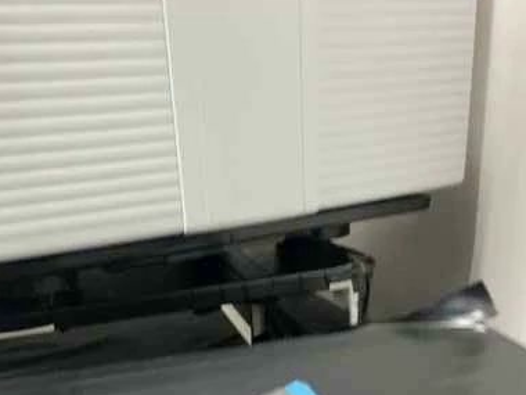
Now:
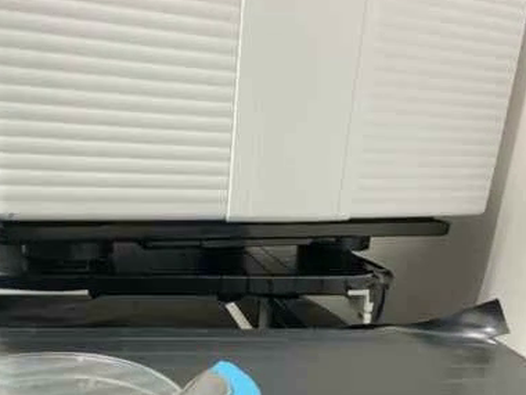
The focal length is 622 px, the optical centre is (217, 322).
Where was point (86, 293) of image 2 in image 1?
[52, 328]
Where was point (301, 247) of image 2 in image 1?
[277, 243]
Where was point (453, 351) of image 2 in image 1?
[442, 344]
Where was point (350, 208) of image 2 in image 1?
[318, 199]
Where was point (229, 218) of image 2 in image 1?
[187, 230]
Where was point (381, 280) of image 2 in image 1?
[363, 269]
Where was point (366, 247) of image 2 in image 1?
[345, 232]
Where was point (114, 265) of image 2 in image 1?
[81, 293]
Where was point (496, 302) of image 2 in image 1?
[481, 284]
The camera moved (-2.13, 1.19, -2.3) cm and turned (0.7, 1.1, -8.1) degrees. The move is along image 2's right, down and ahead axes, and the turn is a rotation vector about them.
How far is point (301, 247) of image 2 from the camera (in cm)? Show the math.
Same point in image 1: (277, 243)
Lens distortion: small
Corrected for the turn = (277, 243) rotated by (-0.7, -1.1, 8.1) degrees = (275, 259)
Shift in x = 275 - 301 = -26 px
Pixels from centre = 275 - 217 = 58 px
Depth = (focal length × move right - pixels from centre × move ahead) / shift = (622 × (-2.13) - 58 × (-2.3)) / (-26) = (-1324.86 - (-133.4)) / (-26) = -1191.46 / (-26) = 45.8 cm
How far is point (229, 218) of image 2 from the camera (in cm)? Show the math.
Same point in image 1: (187, 230)
Lens distortion: small
Corrected for the turn = (187, 230) rotated by (-0.7, -1.1, 8.1) degrees = (188, 234)
Shift in x = 188 - 229 = -41 px
Pixels from centre = 188 - 217 = -29 px
Depth = (focal length × move right - pixels from centre × move ahead) / shift = (622 × (-2.13) - (-29) × (-2.3)) / (-41) = (-1324.86 - 66.7) / (-41) = -1391.56 / (-41) = 33.9 cm
